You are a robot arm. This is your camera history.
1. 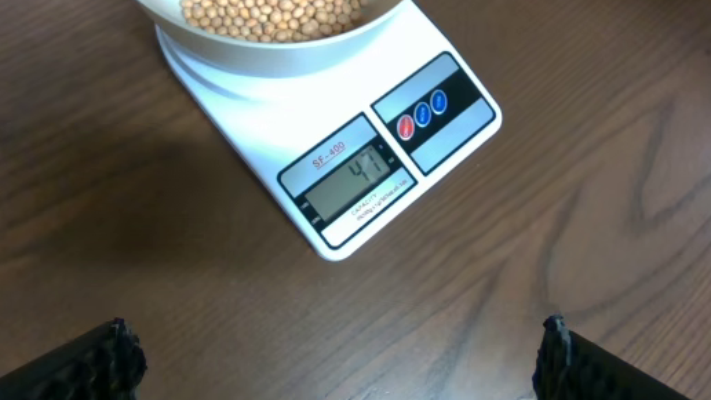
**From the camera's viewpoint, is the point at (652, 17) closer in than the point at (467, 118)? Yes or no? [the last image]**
no

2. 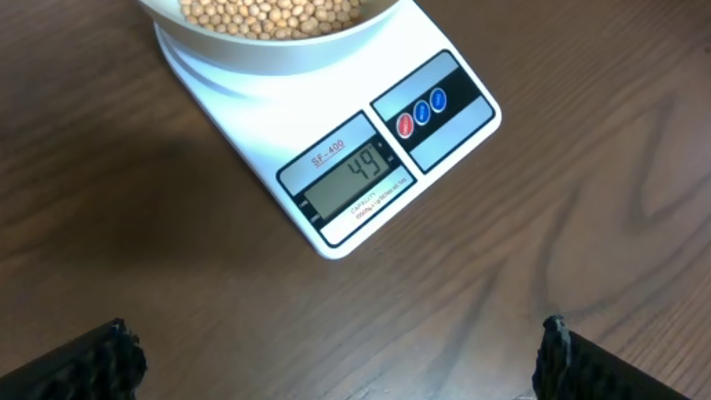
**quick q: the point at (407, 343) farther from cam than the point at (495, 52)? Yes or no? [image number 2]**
no

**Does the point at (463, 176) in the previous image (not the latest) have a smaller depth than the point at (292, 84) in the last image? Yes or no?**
no

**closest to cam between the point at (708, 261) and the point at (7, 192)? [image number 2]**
point at (7, 192)

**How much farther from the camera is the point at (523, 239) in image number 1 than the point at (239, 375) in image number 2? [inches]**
1.9

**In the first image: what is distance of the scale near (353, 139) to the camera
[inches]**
10.6

